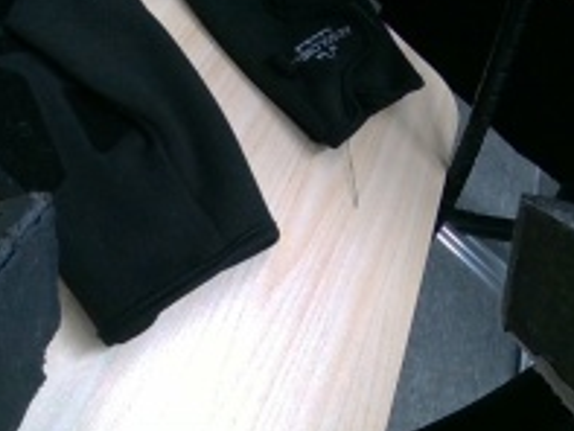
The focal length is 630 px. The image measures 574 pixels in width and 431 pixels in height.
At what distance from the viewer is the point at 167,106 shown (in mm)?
217

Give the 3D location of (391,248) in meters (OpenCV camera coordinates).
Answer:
(0.045, 0.014, 0.284)

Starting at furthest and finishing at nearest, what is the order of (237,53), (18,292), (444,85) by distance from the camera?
(444,85) → (237,53) → (18,292)

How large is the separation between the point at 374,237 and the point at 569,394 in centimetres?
19.0

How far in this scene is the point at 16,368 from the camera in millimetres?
77

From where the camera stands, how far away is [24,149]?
0.184 m

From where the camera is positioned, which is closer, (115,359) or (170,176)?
(115,359)

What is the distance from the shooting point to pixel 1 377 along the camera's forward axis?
0.236 feet

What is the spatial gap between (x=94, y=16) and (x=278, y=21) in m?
0.096

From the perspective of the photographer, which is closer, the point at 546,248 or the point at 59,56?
the point at 546,248

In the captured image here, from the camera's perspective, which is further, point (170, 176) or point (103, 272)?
point (170, 176)

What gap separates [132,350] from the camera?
0.623 ft

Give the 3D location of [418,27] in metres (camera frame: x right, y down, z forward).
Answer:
(0.076, -0.111, 0.375)

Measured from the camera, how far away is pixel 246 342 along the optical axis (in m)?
0.217

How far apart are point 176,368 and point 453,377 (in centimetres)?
101.9

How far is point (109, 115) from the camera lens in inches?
8.14

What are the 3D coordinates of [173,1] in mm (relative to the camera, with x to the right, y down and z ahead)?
(-48, -91, 262)

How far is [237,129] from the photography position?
25.5 centimetres

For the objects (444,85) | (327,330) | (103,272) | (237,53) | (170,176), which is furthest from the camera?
(444,85)

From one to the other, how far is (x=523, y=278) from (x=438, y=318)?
111.8 centimetres

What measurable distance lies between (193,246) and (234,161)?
38mm

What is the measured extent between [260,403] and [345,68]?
15.7 centimetres

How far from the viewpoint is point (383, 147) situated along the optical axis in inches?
12.24
